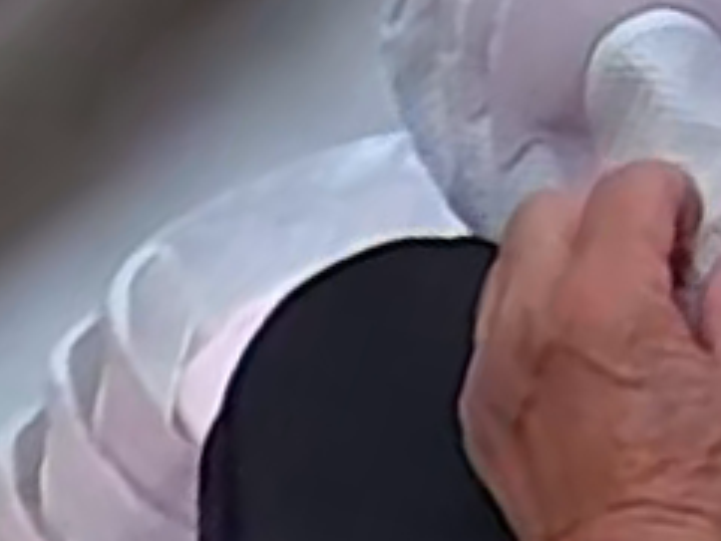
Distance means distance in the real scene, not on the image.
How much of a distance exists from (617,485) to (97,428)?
13.37 inches

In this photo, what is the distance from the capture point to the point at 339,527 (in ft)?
1.755

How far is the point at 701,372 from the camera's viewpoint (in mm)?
428

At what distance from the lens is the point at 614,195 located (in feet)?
1.491

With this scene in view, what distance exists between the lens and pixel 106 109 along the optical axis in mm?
929

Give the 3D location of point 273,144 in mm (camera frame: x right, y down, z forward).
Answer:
(-42, -62, 990)

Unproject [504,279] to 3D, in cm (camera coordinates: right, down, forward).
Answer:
(3.4, 0.2, 46.7)

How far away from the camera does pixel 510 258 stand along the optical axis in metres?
0.470

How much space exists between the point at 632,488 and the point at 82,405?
0.356 m

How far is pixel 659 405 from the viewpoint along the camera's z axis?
42.7 cm

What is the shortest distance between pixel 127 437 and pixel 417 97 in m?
0.203

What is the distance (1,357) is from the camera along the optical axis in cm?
92.6

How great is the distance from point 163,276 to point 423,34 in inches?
9.81

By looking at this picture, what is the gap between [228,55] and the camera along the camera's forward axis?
95.2 cm

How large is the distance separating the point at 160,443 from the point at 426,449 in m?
0.196

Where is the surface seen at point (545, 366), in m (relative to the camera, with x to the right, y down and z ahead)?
(0.040, 0.021, 0.434)

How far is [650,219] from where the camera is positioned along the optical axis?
0.451 metres
